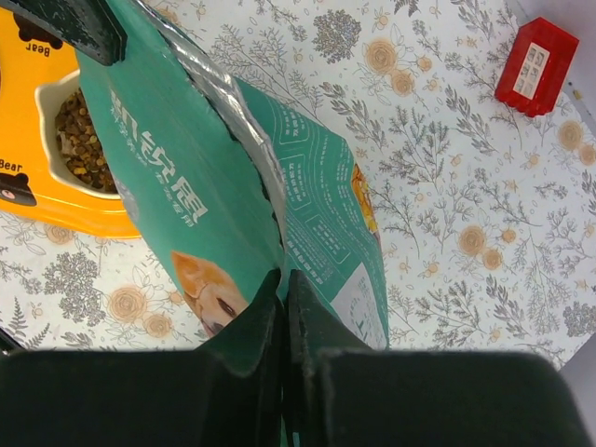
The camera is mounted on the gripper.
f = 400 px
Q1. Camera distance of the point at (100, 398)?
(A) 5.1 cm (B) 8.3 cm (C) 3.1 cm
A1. (C) 3.1 cm

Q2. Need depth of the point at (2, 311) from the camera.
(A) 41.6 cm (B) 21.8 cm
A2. (A) 41.6 cm

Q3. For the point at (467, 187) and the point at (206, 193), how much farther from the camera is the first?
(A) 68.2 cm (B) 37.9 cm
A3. (B) 37.9 cm

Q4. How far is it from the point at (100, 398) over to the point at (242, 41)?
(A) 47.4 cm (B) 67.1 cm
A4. (A) 47.4 cm

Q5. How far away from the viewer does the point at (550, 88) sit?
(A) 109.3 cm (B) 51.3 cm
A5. (B) 51.3 cm

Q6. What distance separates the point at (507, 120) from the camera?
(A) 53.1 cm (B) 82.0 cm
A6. (A) 53.1 cm

